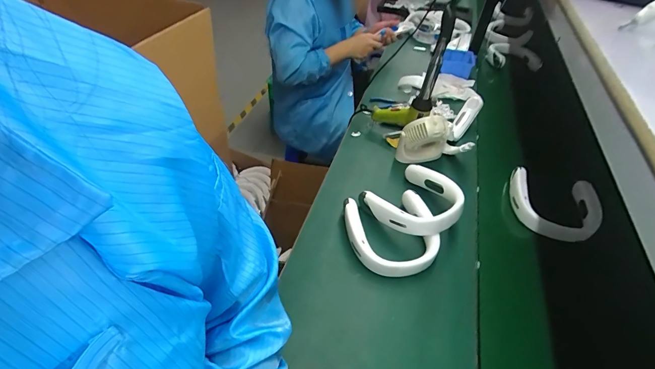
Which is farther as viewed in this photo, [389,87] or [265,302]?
[389,87]

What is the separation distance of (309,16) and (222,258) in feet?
2.94

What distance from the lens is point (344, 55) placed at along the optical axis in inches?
45.79

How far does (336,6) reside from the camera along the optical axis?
1.09 metres

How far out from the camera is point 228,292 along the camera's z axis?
1.038 feet

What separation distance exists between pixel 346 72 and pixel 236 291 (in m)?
1.07

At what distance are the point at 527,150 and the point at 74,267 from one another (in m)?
1.40

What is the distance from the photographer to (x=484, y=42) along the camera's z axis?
1.22 m

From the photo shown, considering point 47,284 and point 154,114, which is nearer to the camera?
point 47,284

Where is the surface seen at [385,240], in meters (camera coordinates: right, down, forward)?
(0.135, 0.130, 0.812)

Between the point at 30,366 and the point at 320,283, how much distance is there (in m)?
0.56

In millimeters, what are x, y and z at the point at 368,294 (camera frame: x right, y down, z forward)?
(81, 217, 687)

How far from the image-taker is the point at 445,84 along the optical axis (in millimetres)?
1154

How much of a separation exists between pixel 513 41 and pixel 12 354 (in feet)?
4.65

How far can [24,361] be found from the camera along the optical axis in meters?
0.16

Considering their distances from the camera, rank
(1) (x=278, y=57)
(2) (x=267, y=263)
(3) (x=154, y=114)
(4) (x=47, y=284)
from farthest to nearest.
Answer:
1. (1) (x=278, y=57)
2. (2) (x=267, y=263)
3. (3) (x=154, y=114)
4. (4) (x=47, y=284)

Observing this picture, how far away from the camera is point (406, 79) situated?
3.749 ft

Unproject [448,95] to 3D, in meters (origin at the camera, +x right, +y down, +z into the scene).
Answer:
(0.394, -0.292, 1.134)

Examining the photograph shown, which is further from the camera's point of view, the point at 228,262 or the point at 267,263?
the point at 267,263

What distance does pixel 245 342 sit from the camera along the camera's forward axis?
0.35m

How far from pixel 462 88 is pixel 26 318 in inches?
46.53

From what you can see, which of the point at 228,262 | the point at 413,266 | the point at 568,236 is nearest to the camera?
the point at 228,262

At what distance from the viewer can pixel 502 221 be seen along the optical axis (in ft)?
2.97
